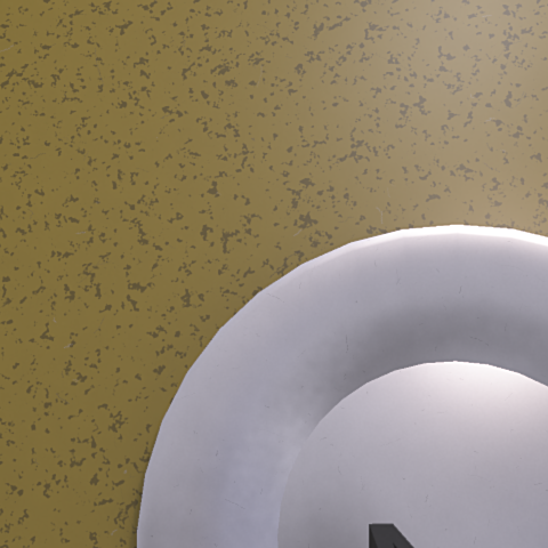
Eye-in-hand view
* **distance camera to the plate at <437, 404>:** 10 inches.
* **left/right shift for the plate:** 3 inches right.
* **side shift to align with the surface at <362, 325>:** 2 inches right.
